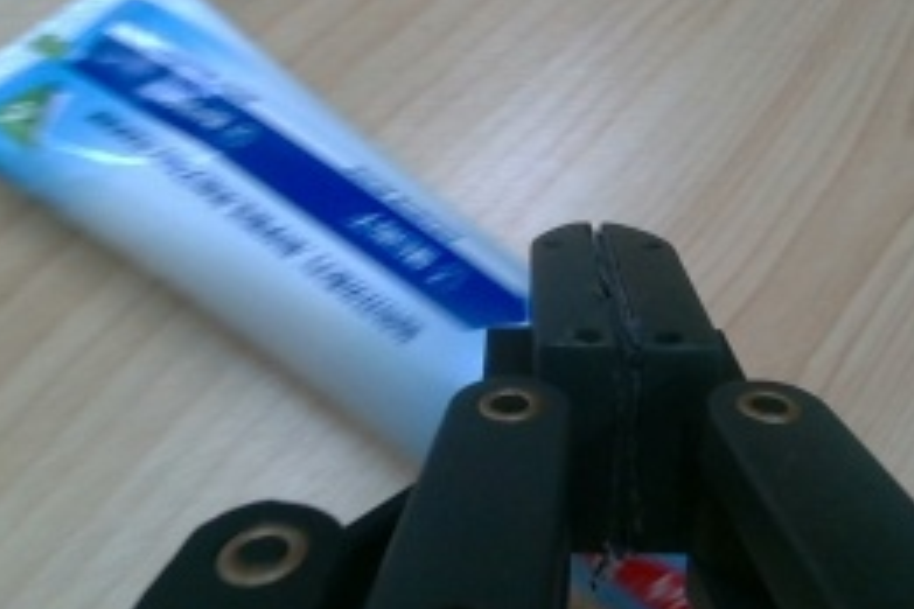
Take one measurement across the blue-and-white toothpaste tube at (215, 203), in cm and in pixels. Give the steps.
Physical span ≈ 4.3 cm
Opposite edges: (166, 278), (293, 85)
Span in the image = √((293 − 166)² + (278 − 85)²) = 231 px
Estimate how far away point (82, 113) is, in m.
0.141
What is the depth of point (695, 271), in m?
0.164
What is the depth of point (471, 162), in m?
0.167
